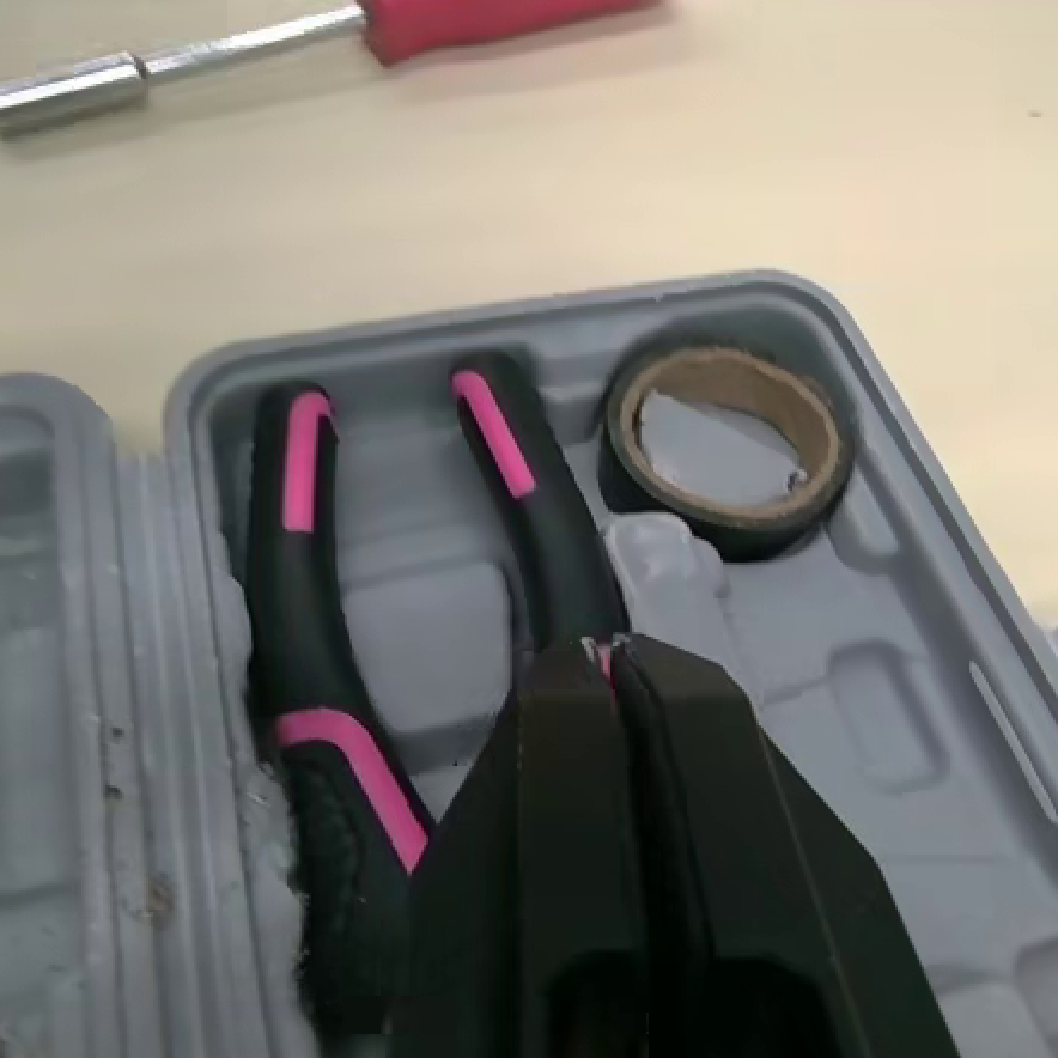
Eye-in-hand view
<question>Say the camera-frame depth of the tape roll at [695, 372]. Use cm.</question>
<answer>Approximately 16.7 cm.</answer>
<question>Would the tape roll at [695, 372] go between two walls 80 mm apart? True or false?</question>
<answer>True.</answer>
